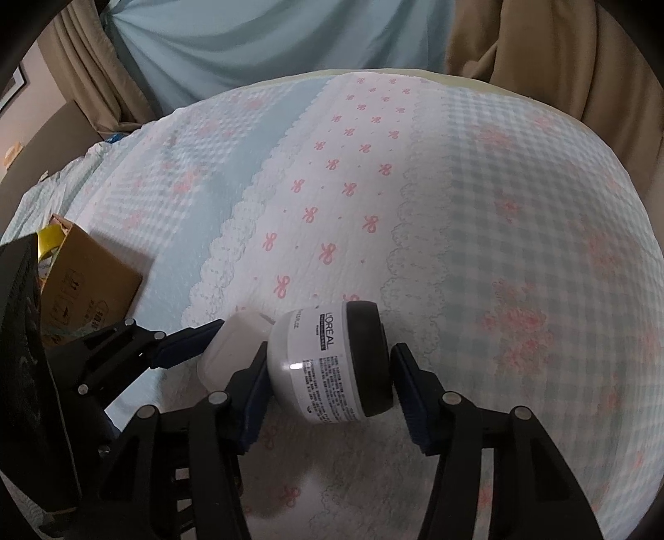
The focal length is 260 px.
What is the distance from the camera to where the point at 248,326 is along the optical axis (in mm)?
143

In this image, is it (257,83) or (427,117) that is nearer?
(427,117)

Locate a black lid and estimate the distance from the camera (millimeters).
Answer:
(369, 360), 87 millimeters

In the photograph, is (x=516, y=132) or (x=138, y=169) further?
(x=138, y=169)

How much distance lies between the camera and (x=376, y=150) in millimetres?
211

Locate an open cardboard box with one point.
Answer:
(89,283)

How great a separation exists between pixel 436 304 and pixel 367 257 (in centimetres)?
5.3

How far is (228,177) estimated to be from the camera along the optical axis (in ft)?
0.79

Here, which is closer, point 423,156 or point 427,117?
point 423,156

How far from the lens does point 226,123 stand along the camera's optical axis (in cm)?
32.6

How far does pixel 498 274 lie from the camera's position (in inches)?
5.37

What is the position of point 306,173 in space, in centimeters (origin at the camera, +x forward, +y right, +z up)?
(21.4, -2.4, 10.0)

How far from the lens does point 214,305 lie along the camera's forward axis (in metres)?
0.17

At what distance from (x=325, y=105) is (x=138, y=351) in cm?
33.6

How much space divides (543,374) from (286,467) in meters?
0.16

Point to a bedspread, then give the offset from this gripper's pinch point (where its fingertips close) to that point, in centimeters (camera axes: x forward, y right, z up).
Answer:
(457, 208), offset (3.5, 8.9, 9.2)

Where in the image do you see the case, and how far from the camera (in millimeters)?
[230,347], 138 millimeters

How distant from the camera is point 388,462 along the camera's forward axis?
4.14 inches

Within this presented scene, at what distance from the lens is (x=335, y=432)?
0.12 metres

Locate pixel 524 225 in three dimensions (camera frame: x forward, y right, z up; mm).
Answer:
(146, 142, 44)

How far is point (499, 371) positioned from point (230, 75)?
3.329 feet
